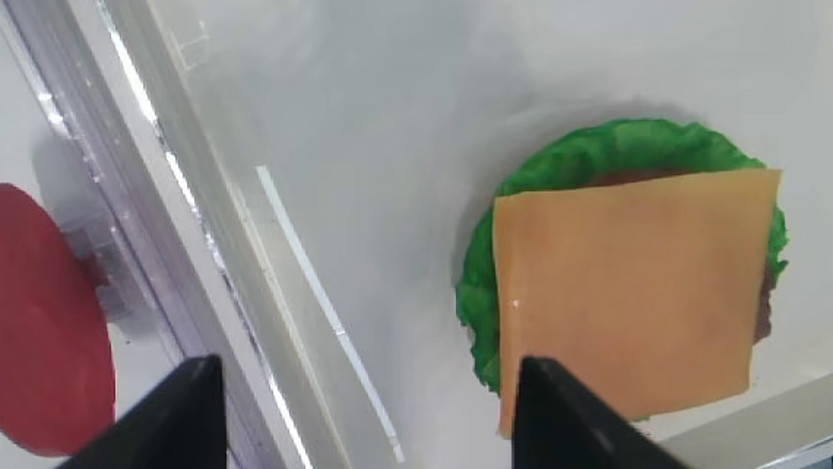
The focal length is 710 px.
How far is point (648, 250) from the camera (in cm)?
22.3
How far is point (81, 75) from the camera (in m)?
0.229
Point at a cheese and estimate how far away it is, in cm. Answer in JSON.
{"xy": [630, 282], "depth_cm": 22.4}
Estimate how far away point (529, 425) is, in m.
0.110
